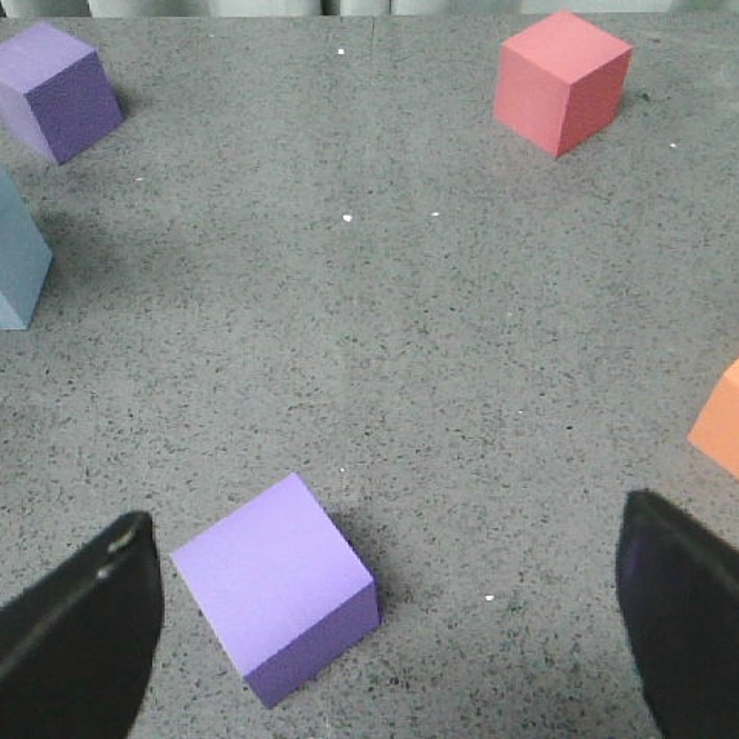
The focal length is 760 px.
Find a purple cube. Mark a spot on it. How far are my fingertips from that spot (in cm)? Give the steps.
Where the fingertips would meet: pixel (401, 559), depth ≈ 11.7 cm
Purple cube: pixel (282, 588), depth ≈ 29.8 cm
Forward = object depth − fingertip depth = 29.8 − 11.7 = 18.1 cm
Right of the fingertips ≈ -4.2 cm
Down from the fingertips ≈ 6.1 cm
Distance = √(forward² + right² + down²) = √(18.1² + (-4.2)² + 6.1²) = 19.6 cm
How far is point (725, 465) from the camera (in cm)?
38.6
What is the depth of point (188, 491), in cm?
38.9
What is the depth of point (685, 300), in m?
0.45
